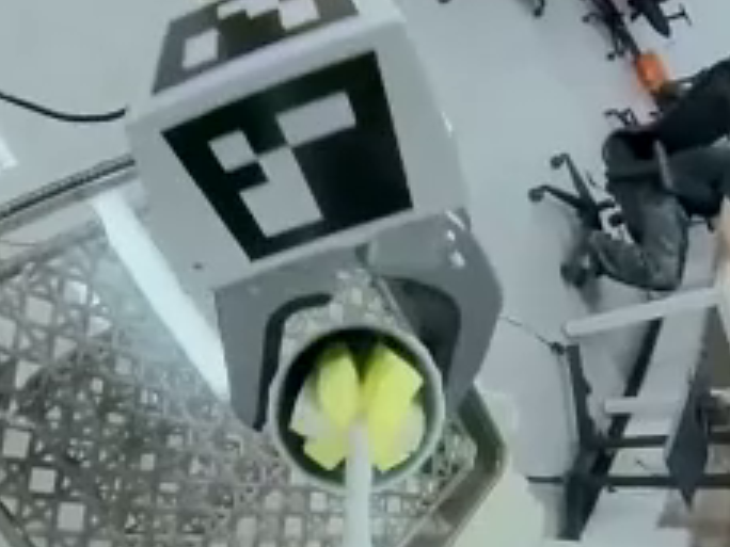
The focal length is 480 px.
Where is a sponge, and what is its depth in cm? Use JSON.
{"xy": [379, 391], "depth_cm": 20.6}
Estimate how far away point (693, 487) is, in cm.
130.0
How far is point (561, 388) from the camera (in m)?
1.935
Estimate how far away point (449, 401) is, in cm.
22.3
